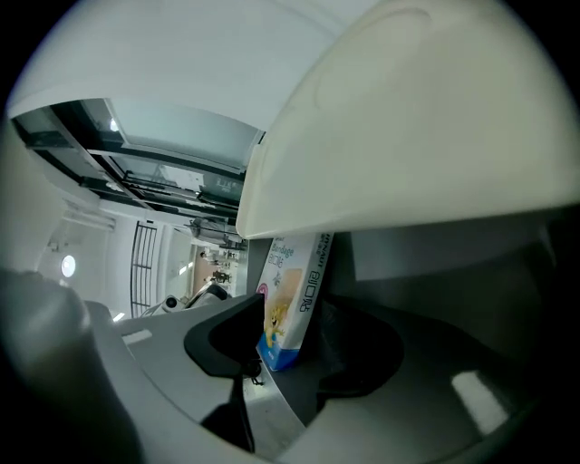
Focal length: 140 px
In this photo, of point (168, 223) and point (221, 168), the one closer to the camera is point (221, 168).
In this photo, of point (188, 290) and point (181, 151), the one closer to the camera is point (181, 151).
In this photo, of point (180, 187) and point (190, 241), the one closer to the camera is point (180, 187).
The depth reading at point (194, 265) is 3.66 m.
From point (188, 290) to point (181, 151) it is 4.41 m.
